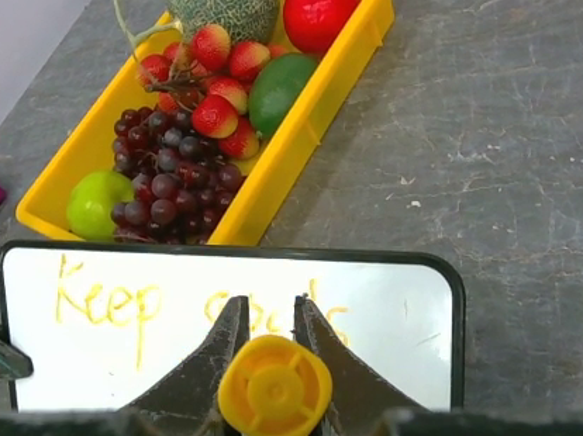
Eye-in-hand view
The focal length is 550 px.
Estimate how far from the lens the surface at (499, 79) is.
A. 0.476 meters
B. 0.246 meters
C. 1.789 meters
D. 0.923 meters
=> A
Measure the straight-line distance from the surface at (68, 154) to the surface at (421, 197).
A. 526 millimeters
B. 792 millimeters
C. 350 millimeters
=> C
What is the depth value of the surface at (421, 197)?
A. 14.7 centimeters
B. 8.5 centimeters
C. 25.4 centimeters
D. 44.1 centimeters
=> D
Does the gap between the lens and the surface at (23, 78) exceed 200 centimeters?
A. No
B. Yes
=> A
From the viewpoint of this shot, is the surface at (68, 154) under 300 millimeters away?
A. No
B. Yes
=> A
